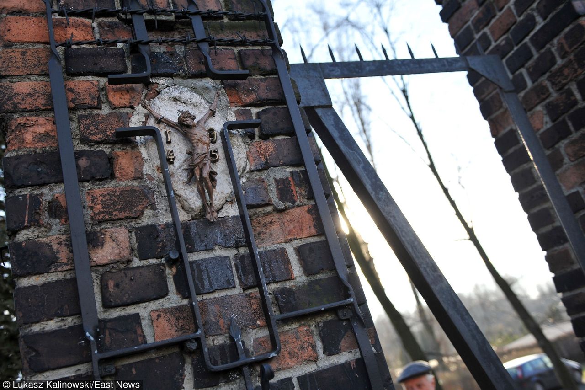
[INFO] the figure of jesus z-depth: 1.6 meters.
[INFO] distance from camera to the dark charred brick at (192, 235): 1.6 meters.
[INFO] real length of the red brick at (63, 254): 0.2 meters.
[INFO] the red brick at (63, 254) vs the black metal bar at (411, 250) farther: The black metal bar.
